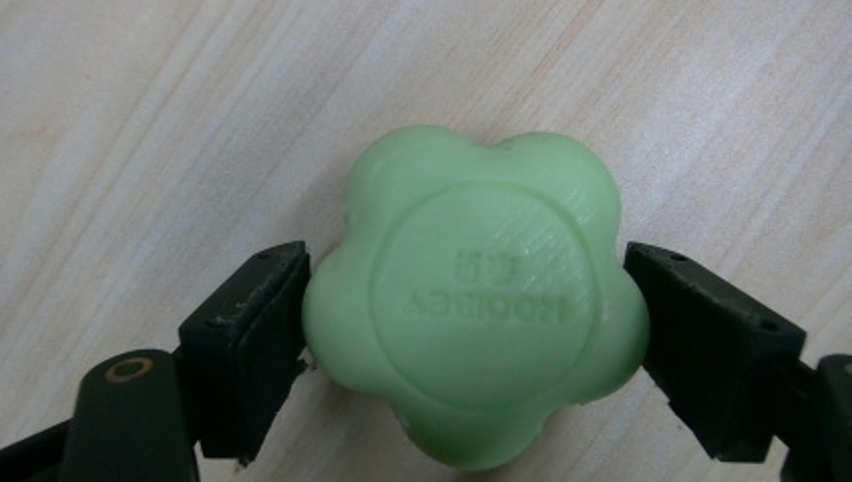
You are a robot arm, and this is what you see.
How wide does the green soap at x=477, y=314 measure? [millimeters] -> Around 53mm, I'd say.
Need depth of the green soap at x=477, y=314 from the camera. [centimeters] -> Maybe 6.8cm.
